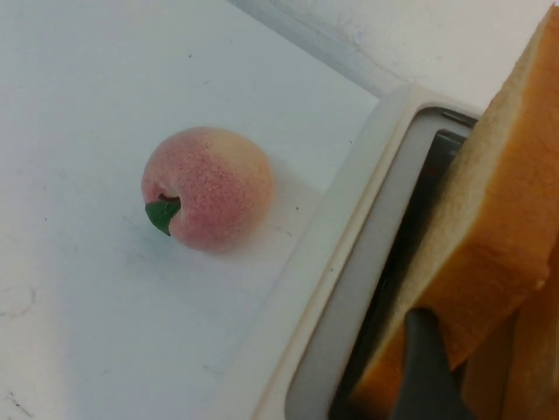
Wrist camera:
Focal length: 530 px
Operator: The surface at (133, 367) and the surface at (67, 30): how much farther off is the second one?
Robot: The surface at (67, 30) is 17.4 cm farther back.
Operator: The surface at (248, 349) and the surface at (374, 144): how much farther off is the second one?
Robot: The surface at (374, 144) is 5.5 cm farther back.
Operator: The surface at (423, 123) and the surface at (13, 184): how much farther off is the second one?
Robot: The surface at (13, 184) is 15.7 cm farther back.
Operator: What is the depth value of the surface at (16, 150)?
Robot: The depth is 37.4 cm.
Operator: how far is the surface at (67, 30) from the surface at (248, 349) in real life
Robot: Around 41.4 cm.
Operator: So how far is the surface at (374, 144) from the surface at (16, 150)?
Robot: Just about 28.1 cm.
